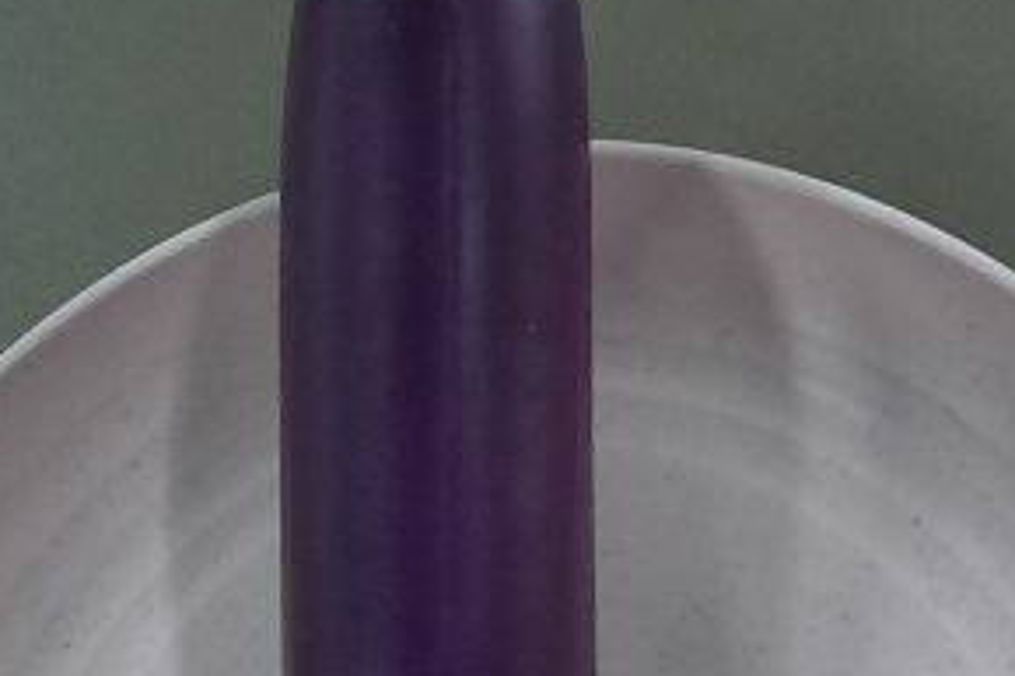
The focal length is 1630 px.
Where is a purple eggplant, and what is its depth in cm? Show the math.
Location: (439, 131)
Edges: (281, 415), (589, 412)
Size in the image = sqrt((589 - 281)^2 + (415 - 412)^2) = 308 px
Physical size: about 3.9 cm
Distance = focal length * physical size / size in the image = 1630 * 3.9 / 308 = 20.6 cm
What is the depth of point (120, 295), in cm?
24.0
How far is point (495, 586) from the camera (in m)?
0.196
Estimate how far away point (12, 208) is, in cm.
28.2
